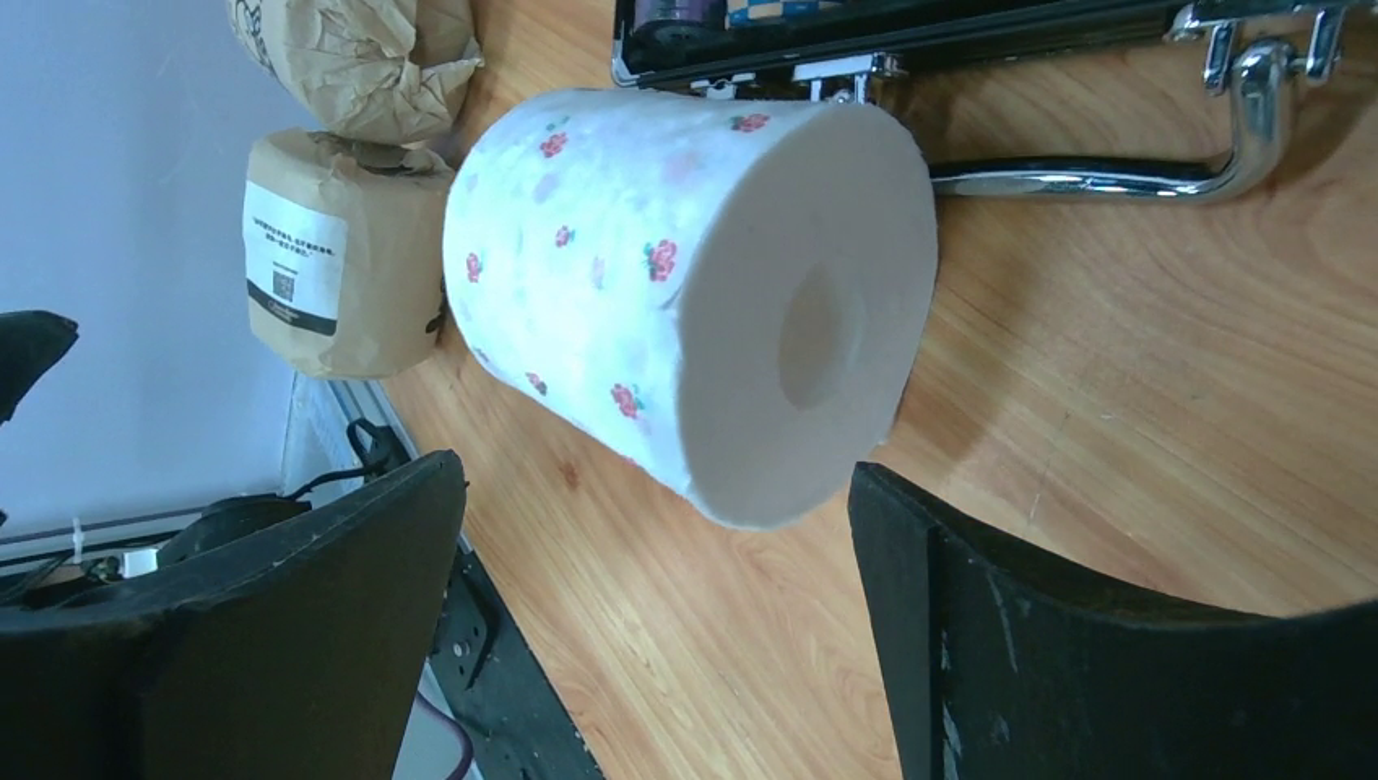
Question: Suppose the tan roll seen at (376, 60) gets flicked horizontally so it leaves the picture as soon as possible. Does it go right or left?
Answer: Left.

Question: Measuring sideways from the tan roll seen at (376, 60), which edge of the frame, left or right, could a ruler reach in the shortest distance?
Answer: Left.

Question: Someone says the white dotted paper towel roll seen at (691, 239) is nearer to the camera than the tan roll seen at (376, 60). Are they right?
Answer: Yes.

